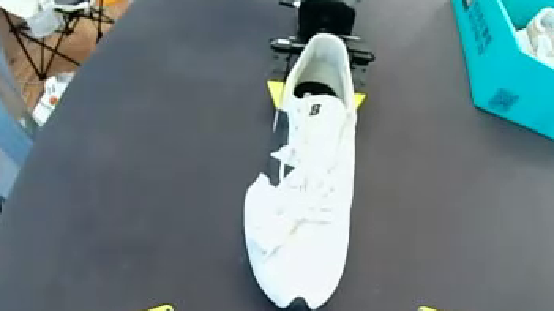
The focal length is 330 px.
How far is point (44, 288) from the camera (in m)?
0.30
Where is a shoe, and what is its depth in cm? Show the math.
Position in the image: (299, 199)
Edge pixels: (266, 170), (352, 177)
Span in pixels = sqrt((352 - 266)^2 + (177 - 170)^2) = 86 px
Physical span ≈ 8.4 cm
Depth = focal length * physical span / span in pixels = 330 * 8.4 / 86 = 32.2 cm
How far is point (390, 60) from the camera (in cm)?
49.7
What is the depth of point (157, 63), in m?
0.45
